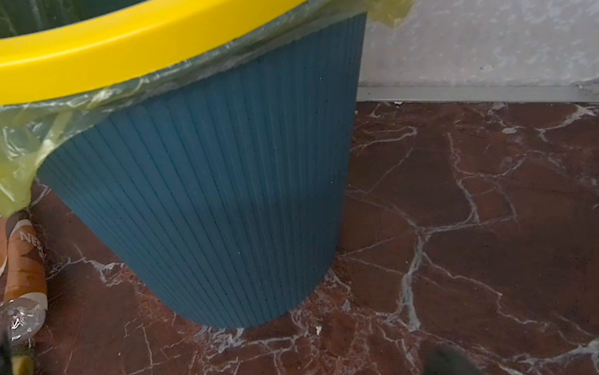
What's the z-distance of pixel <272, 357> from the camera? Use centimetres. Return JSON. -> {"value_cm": 35.6}
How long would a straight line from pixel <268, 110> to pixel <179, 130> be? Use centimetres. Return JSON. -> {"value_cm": 3.8}
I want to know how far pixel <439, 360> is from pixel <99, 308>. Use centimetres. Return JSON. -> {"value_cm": 35.7}
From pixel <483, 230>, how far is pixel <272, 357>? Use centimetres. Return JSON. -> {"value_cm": 20.3}
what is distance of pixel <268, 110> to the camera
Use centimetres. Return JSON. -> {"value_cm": 17.4}
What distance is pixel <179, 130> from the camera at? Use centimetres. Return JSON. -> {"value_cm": 15.8}
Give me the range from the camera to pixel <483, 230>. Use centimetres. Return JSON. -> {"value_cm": 40.6}
